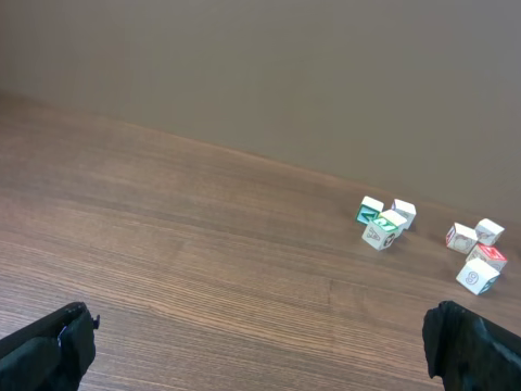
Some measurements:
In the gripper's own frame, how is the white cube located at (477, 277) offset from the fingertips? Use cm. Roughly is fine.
right by 26, down by 20, forward by 26
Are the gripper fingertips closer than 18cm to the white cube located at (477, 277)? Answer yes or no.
No.
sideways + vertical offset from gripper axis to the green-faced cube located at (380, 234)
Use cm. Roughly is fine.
right by 15, down by 17
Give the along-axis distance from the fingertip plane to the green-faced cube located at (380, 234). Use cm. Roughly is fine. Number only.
31
